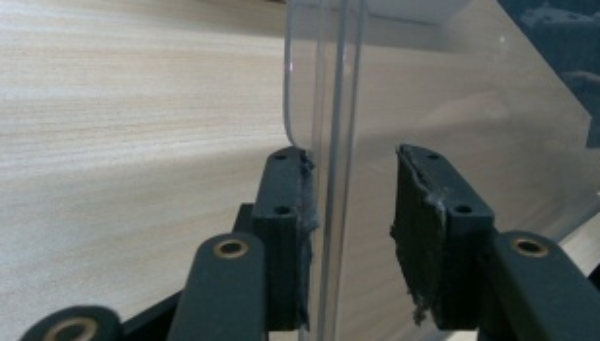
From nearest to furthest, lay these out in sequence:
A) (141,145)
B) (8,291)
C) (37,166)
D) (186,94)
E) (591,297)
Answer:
(591,297) → (8,291) → (37,166) → (141,145) → (186,94)

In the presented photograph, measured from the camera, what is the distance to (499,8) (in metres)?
0.176

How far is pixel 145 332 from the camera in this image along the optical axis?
67mm

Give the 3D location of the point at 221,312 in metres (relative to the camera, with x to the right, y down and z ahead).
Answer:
(-0.010, 0.019, 0.057)

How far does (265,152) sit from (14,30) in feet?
0.347

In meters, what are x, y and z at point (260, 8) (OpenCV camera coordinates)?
(-0.024, -0.098, 0.253)

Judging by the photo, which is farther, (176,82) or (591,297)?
(176,82)

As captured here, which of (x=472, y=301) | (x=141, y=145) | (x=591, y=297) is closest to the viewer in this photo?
(x=591, y=297)

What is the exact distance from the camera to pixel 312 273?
0.283ft

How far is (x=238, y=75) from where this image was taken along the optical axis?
210 mm

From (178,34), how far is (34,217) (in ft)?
0.361

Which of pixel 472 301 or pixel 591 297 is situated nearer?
pixel 591 297

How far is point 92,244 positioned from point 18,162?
0.113 ft

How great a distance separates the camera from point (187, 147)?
170 millimetres

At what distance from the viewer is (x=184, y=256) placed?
0.478 ft

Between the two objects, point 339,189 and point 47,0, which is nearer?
point 339,189

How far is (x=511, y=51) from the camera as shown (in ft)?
0.622

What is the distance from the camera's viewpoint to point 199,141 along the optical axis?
0.175 meters

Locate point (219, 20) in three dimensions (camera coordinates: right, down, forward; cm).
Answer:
(-4.3, -8.0, 22.4)

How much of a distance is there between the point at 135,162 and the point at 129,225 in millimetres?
25

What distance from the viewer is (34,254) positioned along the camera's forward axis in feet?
0.402

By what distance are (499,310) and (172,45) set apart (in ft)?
0.577

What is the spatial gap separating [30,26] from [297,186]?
0.453 ft
